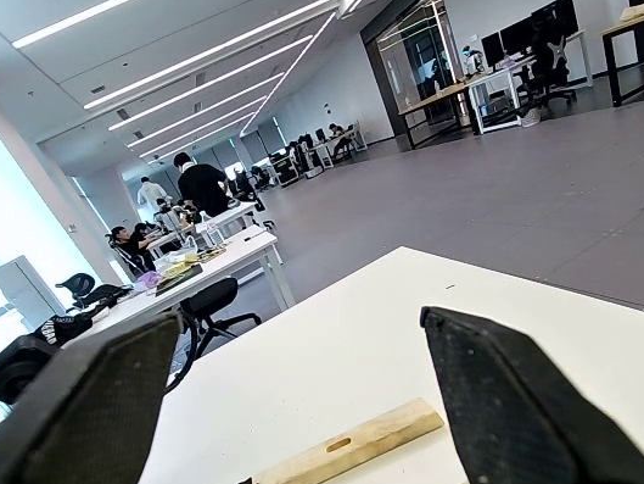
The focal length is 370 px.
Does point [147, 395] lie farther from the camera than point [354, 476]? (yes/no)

no

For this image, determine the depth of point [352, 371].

51.1 centimeters

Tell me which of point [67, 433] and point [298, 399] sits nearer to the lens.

point [67, 433]

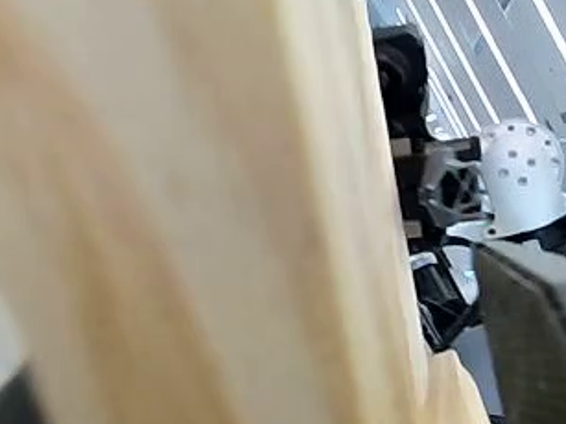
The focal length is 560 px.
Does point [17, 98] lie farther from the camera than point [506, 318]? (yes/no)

no

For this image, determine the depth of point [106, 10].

4.8 centimeters

